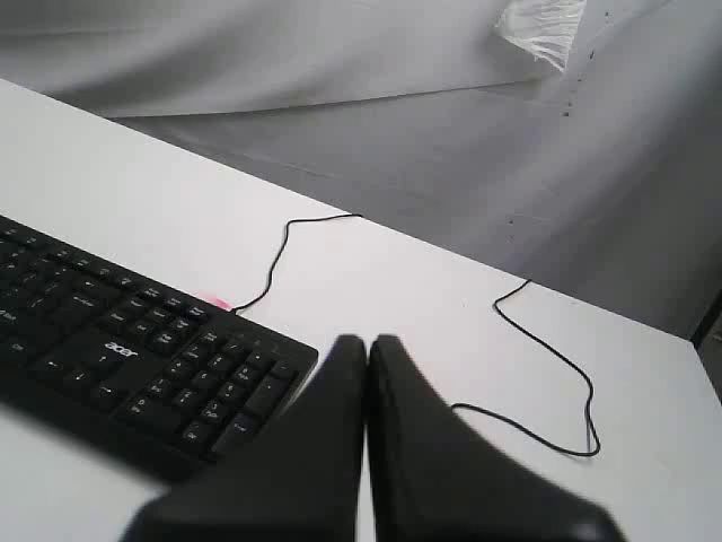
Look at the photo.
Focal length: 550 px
[request] how far is it the keyboard at (125, 351) to pixel (179, 215)
[A] 10.0 in
[B] 86.3 in
[C] 20.5 in
[D] 42.1 in
[reply] A
[request] Say the depth of the keyboard at (125, 351).
[A] 20.9 in
[B] 14.5 in
[reply] B
[request] Which of pixel (485, 131) and pixel (216, 404) is at the greater distance from the camera?
[A] pixel (216, 404)
[B] pixel (485, 131)
[reply] B
[request] At what distance from the camera does pixel (605, 34) appear?
[A] 20.0 in
[B] 42.9 in
[reply] B
[request] is the camera less than 10 in away from pixel (411, 272)
[A] No
[B] Yes
[reply] A
[request] So how far away from us is pixel (179, 215) in this picture?
[A] 54.4 in
[B] 35.7 in
[C] 23.5 in
[reply] C
